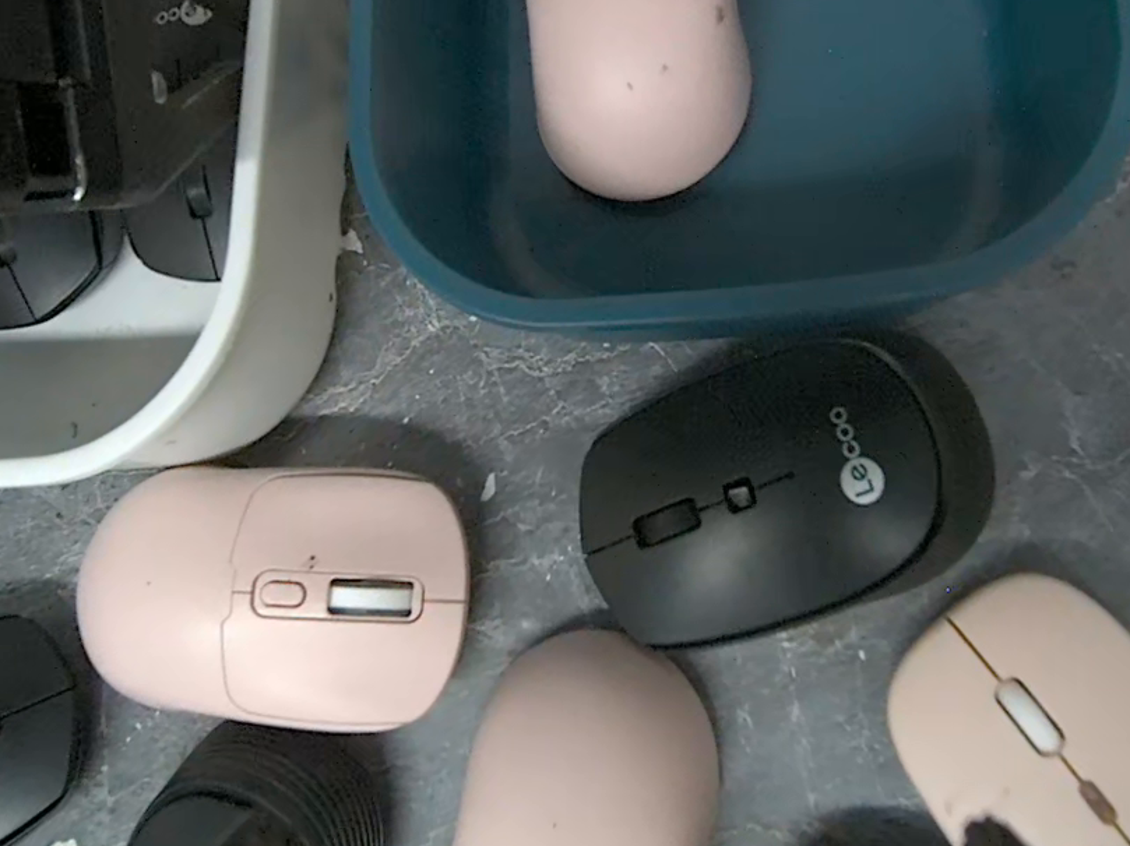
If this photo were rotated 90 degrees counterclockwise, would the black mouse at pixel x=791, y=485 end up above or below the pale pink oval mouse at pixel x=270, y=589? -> above
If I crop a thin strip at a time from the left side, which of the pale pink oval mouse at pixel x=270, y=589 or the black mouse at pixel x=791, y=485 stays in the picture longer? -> the black mouse
